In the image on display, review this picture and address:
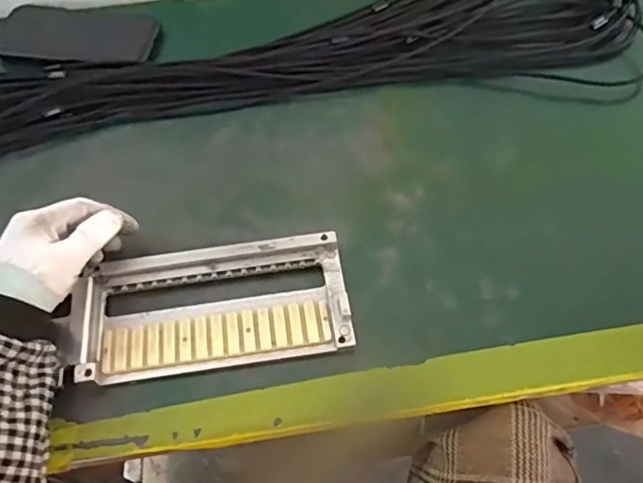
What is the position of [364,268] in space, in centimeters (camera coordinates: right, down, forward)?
(3.4, 2.2, 41.9)

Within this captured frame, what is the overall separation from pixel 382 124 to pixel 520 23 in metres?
0.19

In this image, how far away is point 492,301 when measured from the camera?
39.7 cm

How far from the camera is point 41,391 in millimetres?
335

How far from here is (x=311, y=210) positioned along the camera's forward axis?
0.45m

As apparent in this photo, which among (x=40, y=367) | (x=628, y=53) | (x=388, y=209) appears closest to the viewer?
(x=40, y=367)

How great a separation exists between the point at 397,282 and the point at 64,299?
246 mm

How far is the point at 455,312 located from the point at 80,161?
0.36 metres

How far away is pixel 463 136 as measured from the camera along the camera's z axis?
483mm

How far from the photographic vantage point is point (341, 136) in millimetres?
495

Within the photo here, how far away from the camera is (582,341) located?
1.233 ft

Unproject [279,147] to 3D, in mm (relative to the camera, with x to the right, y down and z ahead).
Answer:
(-39, -85, 494)

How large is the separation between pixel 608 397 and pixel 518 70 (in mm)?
479

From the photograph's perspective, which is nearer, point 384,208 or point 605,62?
point 384,208

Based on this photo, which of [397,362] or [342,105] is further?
[342,105]

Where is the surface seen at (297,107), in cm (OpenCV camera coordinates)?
(-2.3, -12.7, 52.0)

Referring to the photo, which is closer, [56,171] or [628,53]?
[56,171]

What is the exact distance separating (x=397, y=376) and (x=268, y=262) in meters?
0.13

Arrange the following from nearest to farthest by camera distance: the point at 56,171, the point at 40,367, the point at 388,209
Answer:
the point at 40,367
the point at 388,209
the point at 56,171

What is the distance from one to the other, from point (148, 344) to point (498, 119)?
0.36m

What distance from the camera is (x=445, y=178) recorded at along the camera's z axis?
0.46 m

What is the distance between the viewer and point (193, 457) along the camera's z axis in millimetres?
727

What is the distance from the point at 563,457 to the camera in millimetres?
358
